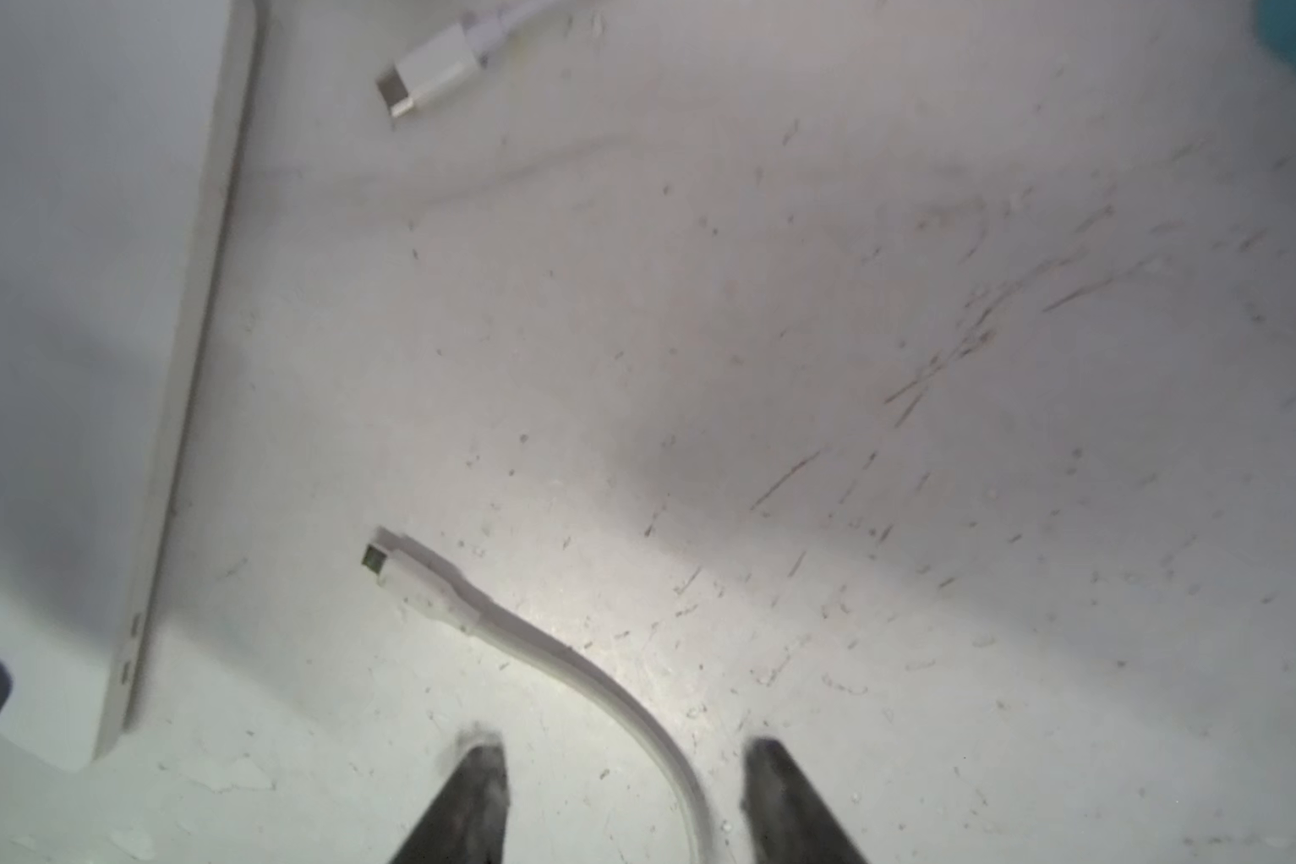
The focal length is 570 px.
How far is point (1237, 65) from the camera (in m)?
0.11
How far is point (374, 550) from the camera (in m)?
0.15
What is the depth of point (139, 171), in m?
0.14
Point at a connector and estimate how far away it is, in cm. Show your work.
Pixel: (441, 62)
Edges: (384, 100), (472, 44)
Span in the image = sqrt((472 - 384)^2 + (100 - 44)^2) = 104 px
Real span: about 2.4 cm
Distance = focal length * real span / span in the image = 570 * 2.4 / 104 = 13.2 cm
